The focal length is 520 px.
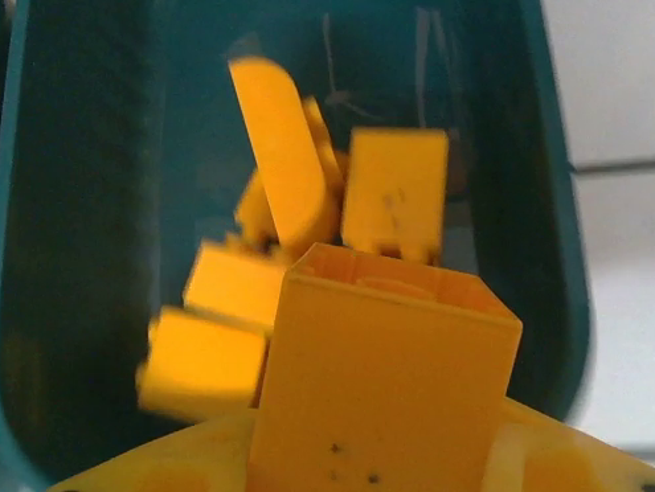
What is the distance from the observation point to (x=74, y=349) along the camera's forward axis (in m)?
0.175

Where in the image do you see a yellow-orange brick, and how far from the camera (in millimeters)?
(384, 394), 66 millimeters

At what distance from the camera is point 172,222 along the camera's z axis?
21.6cm

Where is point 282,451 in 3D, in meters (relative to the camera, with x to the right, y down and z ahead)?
(-0.006, 0.027, 0.069)

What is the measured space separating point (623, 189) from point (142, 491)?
186mm

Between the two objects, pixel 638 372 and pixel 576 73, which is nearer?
pixel 638 372

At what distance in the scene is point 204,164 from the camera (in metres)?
0.219

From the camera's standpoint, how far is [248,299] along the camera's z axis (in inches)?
6.10

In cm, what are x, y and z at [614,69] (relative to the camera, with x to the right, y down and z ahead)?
(11.2, -6.9, 19.8)

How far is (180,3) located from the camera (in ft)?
0.768

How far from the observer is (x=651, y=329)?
17.5 cm

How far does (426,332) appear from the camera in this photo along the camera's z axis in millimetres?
64

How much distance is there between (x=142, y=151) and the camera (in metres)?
0.222

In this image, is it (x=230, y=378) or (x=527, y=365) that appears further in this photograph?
(x=230, y=378)

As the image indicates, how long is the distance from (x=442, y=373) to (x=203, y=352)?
0.117 m

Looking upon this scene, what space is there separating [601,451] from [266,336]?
11.0 centimetres

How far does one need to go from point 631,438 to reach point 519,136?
0.107 metres
